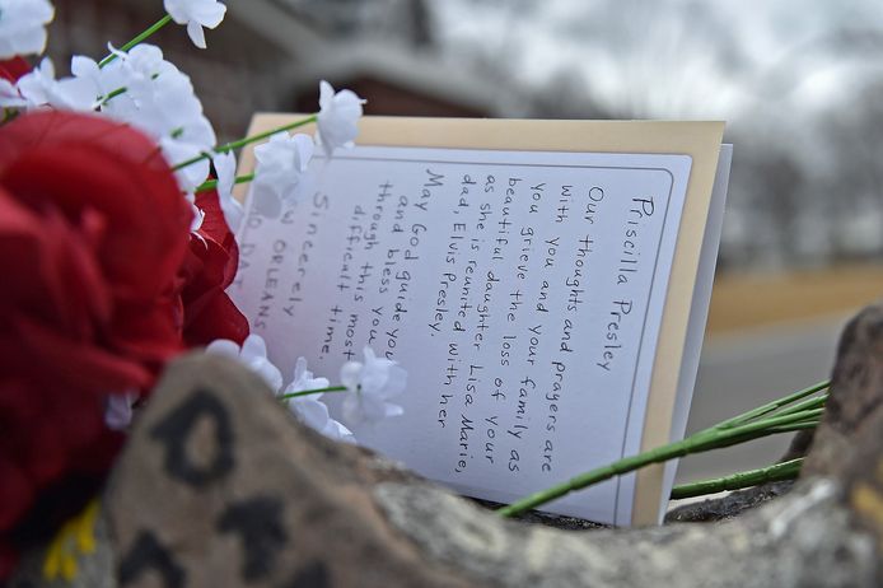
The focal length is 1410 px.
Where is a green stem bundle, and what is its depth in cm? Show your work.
Location: (694, 443)
Opposite edges: (498, 512), (826, 397)
Size in the image = √((826 − 498)² + (512 − 397)²) = 348 px
Real size ≈ 11.4 cm
Depth = focal length × real size / size in the image = 1410 × 11.4 / 348 = 46.2 cm
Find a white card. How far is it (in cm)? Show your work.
Location: (482, 303)
Opposite edges: (242, 234), (696, 353)
Size in the image = √((696 − 242)² + (353 − 234)²) = 469 px
Real size ≈ 17.2 cm
Depth = focal length × real size / size in the image = 1410 × 17.2 / 469 = 51.7 cm
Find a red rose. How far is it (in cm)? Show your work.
Location: (210, 279)
Opposite edges: (210, 191), (210, 341)
Size in the image = 341 − 191 = 150 px
Real size ≈ 5.0 cm
Depth = focal length × real size / size in the image = 1410 × 5.0 / 150 = 47.0 cm
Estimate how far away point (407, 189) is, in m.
0.56
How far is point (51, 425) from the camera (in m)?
0.39
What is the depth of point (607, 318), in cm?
49.6
